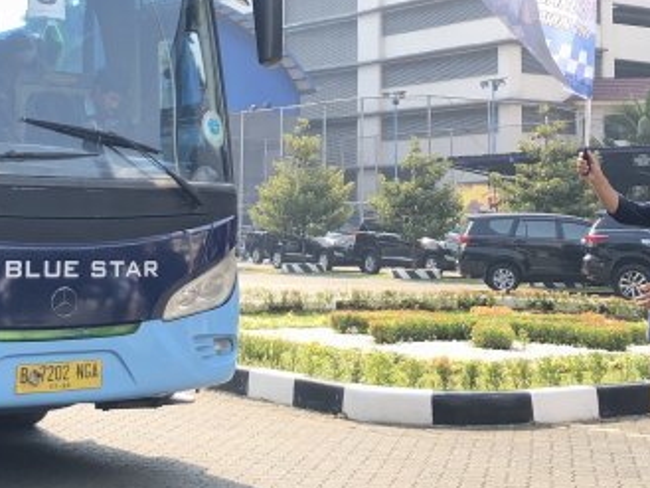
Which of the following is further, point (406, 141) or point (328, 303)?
point (406, 141)

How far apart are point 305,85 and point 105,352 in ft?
151

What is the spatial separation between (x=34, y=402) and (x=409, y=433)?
3.41 m

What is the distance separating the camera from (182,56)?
21.2 ft

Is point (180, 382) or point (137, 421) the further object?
point (137, 421)

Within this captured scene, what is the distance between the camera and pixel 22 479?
6601 mm

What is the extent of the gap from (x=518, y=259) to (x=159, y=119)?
64.3 ft

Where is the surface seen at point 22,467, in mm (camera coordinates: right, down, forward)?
(-1713, 1267, 6923)

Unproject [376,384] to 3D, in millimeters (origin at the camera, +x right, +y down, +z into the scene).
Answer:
(385, 1069, 9570)

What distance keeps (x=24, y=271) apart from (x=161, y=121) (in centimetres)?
112

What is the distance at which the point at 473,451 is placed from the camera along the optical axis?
7881mm

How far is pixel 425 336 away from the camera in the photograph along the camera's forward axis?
12.4 meters

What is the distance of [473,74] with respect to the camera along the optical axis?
2463 inches

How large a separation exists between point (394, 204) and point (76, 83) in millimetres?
33166

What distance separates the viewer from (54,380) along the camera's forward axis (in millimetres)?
5818

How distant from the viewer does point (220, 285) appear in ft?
21.5

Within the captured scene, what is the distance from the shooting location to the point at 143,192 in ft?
20.1

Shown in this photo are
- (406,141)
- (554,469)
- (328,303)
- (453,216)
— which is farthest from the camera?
(406,141)

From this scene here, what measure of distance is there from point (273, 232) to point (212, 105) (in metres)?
38.8

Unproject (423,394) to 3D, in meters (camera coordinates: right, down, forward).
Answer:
(0.69, 1.05, 8.84)

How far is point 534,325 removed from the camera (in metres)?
12.9

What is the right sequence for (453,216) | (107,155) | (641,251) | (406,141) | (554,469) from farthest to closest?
(406,141), (453,216), (641,251), (554,469), (107,155)

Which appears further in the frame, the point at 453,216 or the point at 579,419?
the point at 453,216
